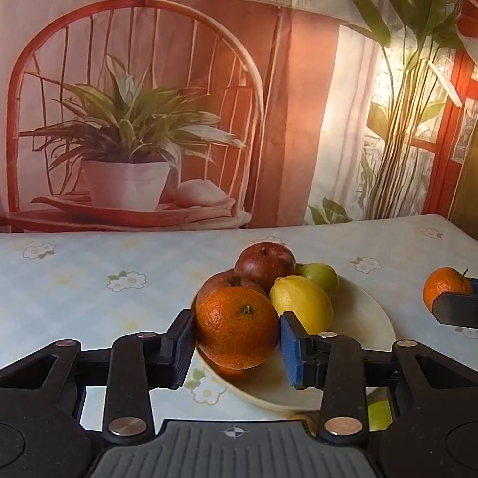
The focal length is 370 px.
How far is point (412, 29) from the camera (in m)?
0.532
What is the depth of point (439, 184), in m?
0.716
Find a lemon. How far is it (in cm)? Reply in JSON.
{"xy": [298, 295], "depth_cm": 30.9}
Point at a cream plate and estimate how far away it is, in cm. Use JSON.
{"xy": [360, 319], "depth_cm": 35.5}
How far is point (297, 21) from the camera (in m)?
0.489
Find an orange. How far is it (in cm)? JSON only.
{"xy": [238, 330], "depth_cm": 14.1}
